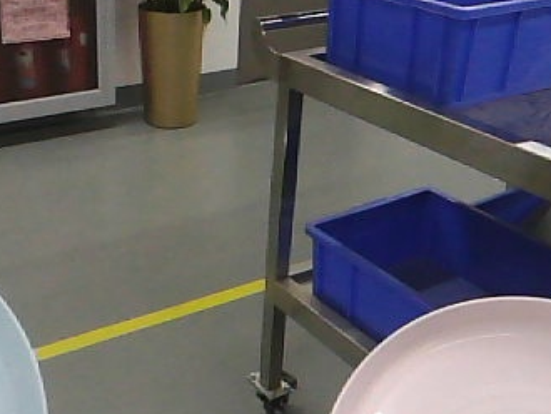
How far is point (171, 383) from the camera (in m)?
2.073
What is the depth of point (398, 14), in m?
1.409
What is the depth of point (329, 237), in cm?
166.1
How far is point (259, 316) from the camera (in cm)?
233.3
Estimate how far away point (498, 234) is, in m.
1.700
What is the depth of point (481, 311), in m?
0.387
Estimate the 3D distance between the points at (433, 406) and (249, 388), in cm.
170.0
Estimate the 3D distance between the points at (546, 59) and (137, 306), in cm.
129.6
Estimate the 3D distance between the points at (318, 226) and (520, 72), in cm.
48.4
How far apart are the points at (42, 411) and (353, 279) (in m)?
1.344
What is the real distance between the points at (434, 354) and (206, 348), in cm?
190.8
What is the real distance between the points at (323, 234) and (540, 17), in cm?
56.2
